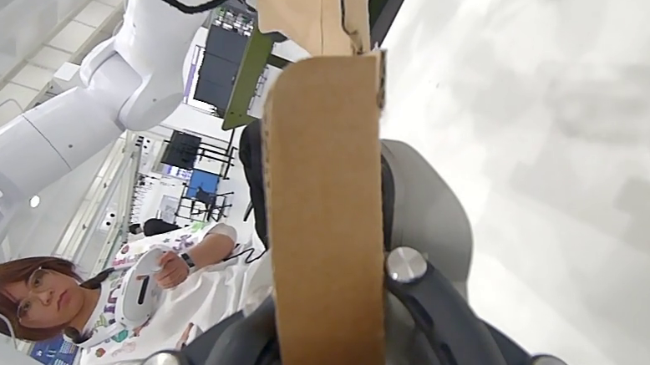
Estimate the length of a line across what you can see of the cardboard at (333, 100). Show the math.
Actual span ≈ 2.1 cm
Opposite edges: (265, 103), (380, 98)
Apparent span = √((380 − 265)² + (103 − 98)²) = 115 px
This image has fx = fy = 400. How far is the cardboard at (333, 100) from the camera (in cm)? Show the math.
Depth = focal length × actual span / apparent span = 400 × 2.1 / 115 = 7.3 cm
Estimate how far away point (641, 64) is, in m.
0.216
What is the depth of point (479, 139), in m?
0.338
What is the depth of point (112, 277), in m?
0.976
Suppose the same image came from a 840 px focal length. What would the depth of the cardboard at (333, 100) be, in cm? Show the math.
Depth = focal length × actual span / apparent span = 840 × 2.1 / 115 = 15.3 cm
